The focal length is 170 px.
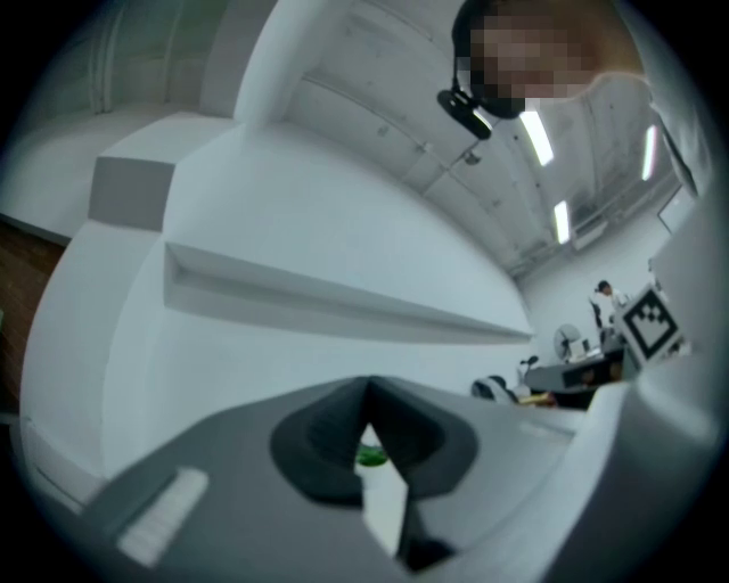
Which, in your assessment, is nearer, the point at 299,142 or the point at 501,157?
the point at 299,142

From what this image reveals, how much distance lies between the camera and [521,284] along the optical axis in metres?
3.767

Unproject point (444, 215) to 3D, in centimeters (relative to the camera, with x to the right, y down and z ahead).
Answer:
(105.6, -102.2, 206.7)

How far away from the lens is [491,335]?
158.6 cm

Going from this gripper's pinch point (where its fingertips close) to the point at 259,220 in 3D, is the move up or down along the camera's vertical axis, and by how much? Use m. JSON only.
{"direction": "up", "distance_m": 0.312}

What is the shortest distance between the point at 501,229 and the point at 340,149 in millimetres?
2883

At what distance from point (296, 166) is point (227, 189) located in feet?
1.523

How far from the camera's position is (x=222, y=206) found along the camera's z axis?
1.543 feet

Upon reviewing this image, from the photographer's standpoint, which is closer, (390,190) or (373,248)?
(373,248)

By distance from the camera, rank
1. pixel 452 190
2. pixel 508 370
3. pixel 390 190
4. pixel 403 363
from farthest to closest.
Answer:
pixel 452 190 > pixel 508 370 > pixel 390 190 > pixel 403 363

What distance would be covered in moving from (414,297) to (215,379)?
33.13 inches

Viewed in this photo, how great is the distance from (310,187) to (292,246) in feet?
1.448

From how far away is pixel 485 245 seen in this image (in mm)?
2748

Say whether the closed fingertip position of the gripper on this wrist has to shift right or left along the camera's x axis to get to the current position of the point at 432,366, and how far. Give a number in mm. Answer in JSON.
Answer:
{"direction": "right", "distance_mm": 369}

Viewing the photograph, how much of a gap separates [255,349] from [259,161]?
902mm

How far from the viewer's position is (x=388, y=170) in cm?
164.7

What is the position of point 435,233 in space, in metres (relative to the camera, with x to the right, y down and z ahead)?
(0.635, -0.529, 1.453)

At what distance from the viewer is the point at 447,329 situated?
113.3 cm

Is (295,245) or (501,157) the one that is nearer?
(295,245)

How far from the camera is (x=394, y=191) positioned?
1.418 metres

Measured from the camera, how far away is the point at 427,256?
3.668 ft

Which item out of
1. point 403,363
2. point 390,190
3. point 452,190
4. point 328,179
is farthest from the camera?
point 452,190

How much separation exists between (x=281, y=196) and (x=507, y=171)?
2.928m

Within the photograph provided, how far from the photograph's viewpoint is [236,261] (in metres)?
0.447

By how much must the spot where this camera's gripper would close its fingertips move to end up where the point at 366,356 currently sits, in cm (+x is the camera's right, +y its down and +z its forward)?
(-0.6, 22.5, 59.6)

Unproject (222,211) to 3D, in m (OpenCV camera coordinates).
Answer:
(-0.501, -0.284, 0.465)

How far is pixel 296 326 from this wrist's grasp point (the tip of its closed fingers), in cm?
56.9
